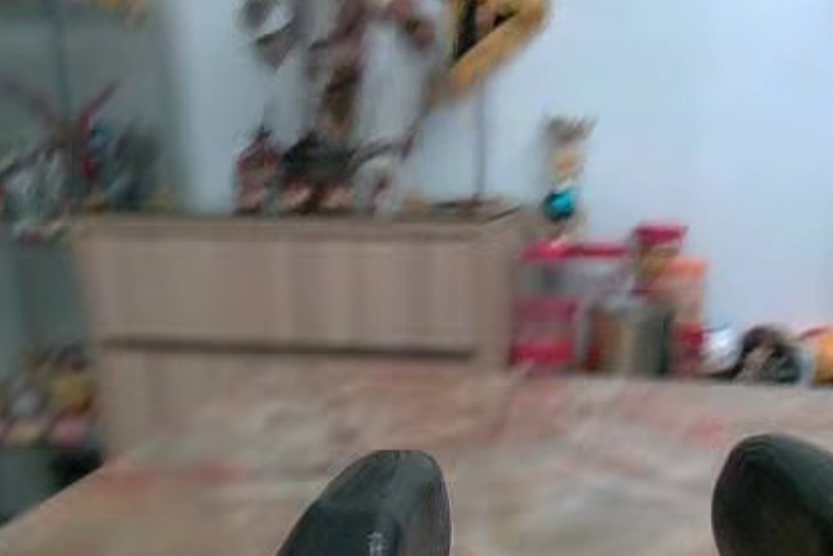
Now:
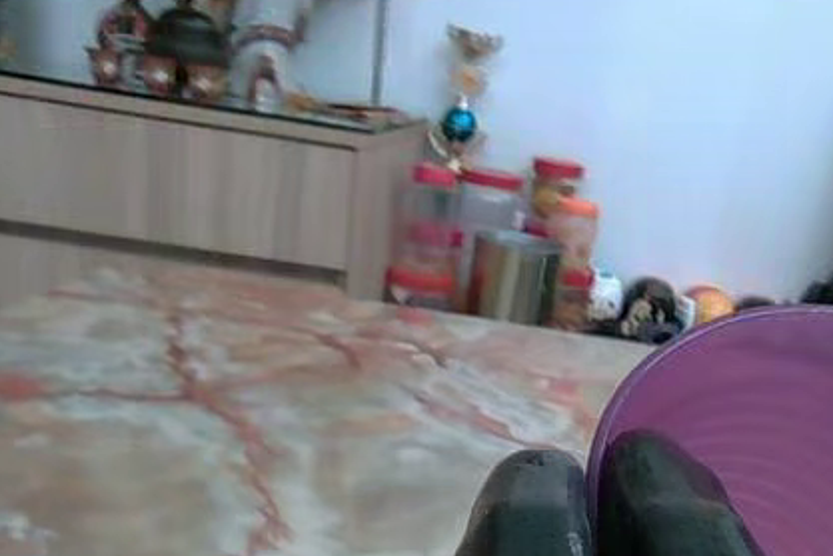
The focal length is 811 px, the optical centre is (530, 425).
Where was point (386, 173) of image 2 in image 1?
[501, 257]
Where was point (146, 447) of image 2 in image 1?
hidden
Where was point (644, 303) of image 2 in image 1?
[759, 350]
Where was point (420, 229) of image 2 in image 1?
[536, 304]
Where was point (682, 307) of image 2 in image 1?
[797, 352]
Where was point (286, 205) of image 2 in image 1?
[416, 296]
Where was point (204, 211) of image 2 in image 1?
[344, 311]
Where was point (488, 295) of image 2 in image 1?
[607, 358]
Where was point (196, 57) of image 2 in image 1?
[326, 179]
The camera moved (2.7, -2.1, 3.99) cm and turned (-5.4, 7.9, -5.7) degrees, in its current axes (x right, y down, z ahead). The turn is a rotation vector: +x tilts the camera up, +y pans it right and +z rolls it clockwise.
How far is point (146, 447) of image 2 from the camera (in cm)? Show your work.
Same point in image 1: hidden, so can't triangulate
Depth ≈ 51.7 cm
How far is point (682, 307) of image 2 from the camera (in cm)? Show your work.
Same point in image 1: (797, 352)
Lens distortion: small
With the camera's turn undone = (797, 352) rotated by (5.4, -7.9, 5.7) degrees = (690, 299)
Parallax in x = 690 - 682 = 8 px, too small to triangulate
Depth ≈ 157.1 cm
